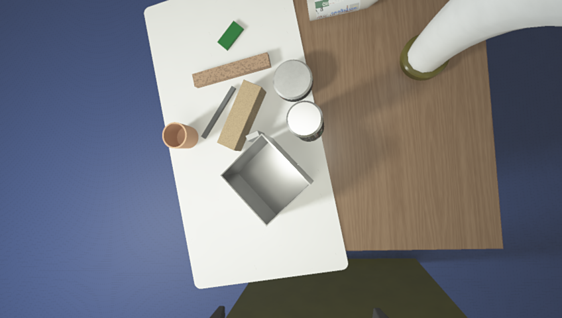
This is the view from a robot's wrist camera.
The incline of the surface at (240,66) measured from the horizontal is 0°.
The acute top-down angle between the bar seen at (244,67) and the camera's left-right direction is 12°.
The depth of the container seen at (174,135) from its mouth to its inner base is 51 millimetres.
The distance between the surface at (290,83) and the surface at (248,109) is 105 millimetres.
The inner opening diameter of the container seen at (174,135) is 52 millimetres.
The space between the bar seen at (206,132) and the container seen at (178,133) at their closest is 10 millimetres.
